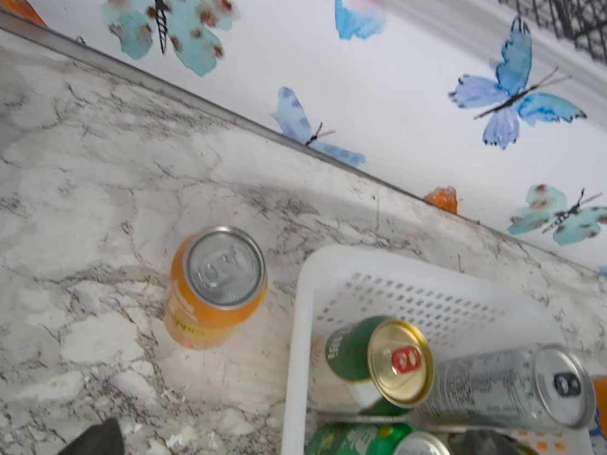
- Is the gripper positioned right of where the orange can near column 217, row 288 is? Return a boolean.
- true
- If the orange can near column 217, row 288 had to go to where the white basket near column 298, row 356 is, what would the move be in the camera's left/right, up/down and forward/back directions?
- 0.050 m to the right, 0.043 m down, 0.011 m forward
